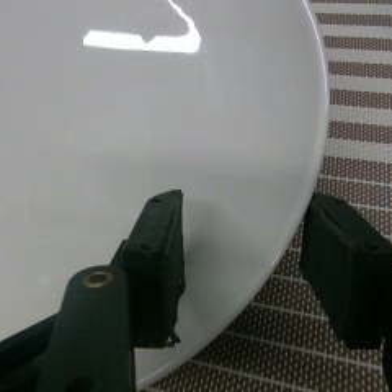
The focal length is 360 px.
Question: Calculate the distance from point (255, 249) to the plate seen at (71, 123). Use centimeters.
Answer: 8.7 centimeters.

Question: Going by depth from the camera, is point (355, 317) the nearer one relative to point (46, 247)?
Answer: Yes.

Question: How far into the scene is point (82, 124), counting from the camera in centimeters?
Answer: 13.4 centimeters.

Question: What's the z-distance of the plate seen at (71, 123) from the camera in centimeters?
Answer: 13.6 centimeters.

